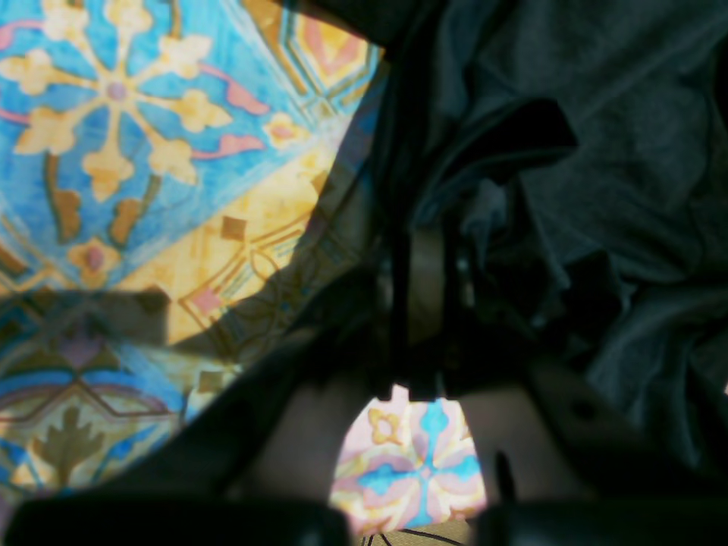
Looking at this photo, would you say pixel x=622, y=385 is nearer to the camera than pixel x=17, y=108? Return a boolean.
False
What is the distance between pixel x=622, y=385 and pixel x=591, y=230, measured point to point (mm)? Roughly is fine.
Around 81 mm
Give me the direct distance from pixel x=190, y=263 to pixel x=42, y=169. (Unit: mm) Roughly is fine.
Around 47 mm
